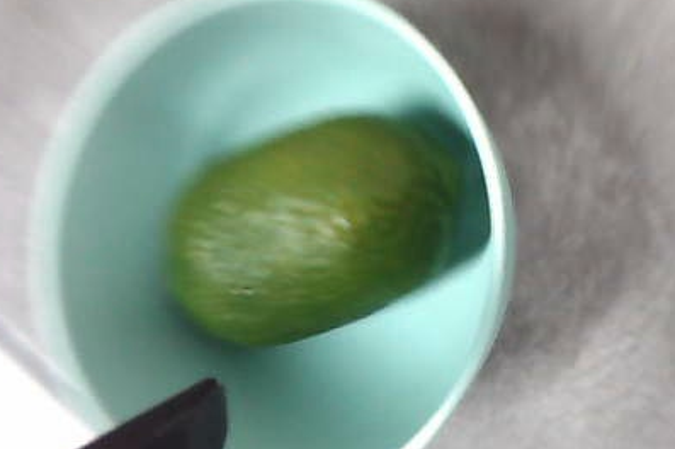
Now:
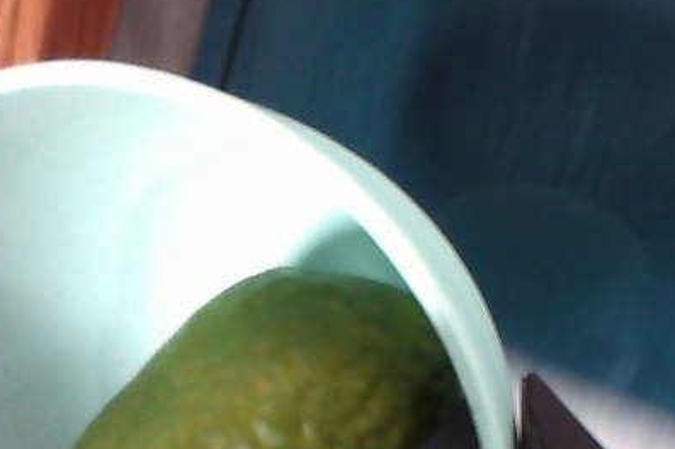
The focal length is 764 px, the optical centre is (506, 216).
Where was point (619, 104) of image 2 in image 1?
out of view
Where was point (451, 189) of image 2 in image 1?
out of view
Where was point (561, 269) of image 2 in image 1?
out of view
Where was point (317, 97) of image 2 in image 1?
out of view
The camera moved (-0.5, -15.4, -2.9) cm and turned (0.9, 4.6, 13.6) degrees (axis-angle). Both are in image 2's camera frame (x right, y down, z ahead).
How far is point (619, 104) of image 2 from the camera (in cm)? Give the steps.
Match in image 1: out of view, so can't triangulate
Estimated depth ≈ 22.9 cm
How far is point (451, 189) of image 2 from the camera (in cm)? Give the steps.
Match in image 1: out of view, so can't triangulate
Estimated depth ≈ 24.1 cm
